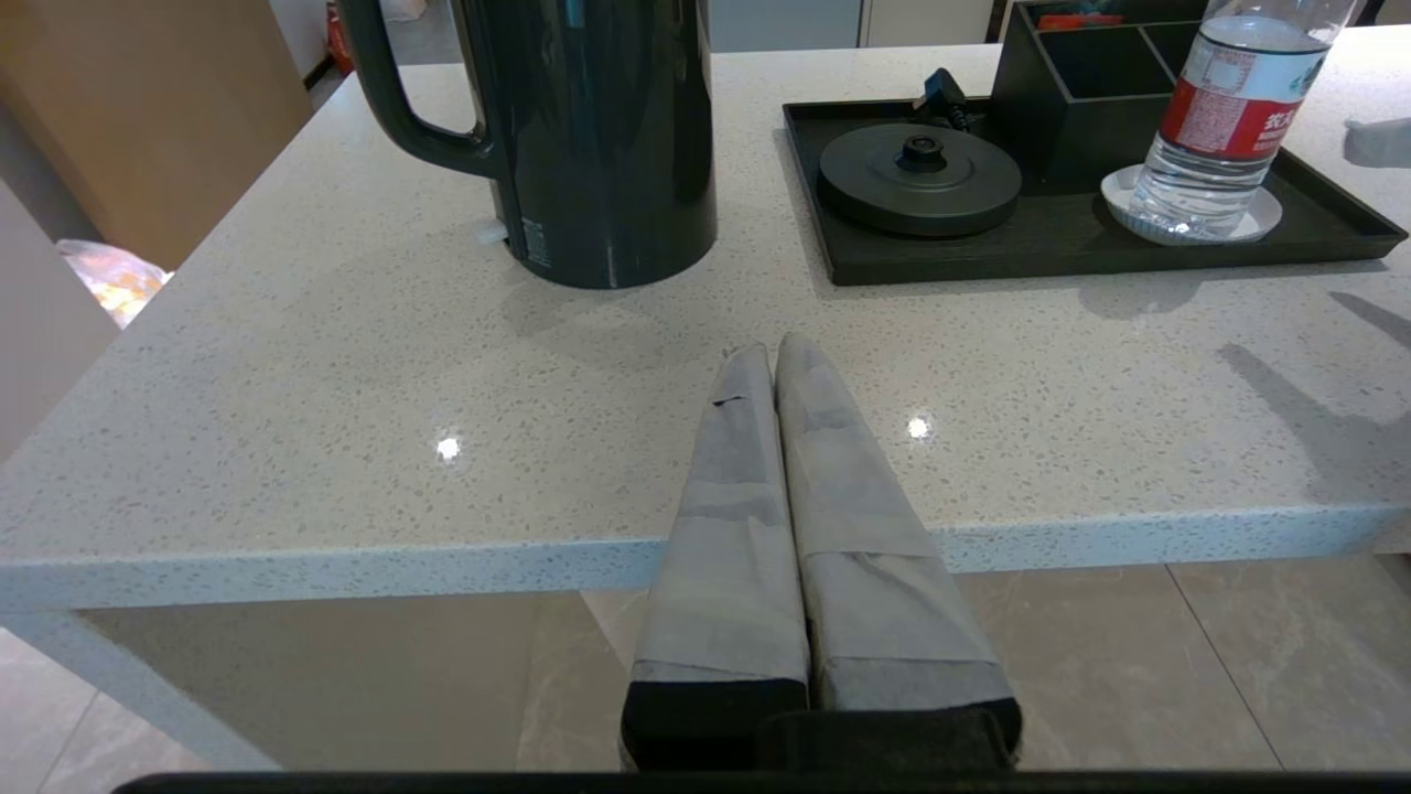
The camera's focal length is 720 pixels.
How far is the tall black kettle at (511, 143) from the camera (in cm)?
40.1
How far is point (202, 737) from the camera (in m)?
0.451
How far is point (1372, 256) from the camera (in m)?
0.444
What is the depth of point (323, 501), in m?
0.338
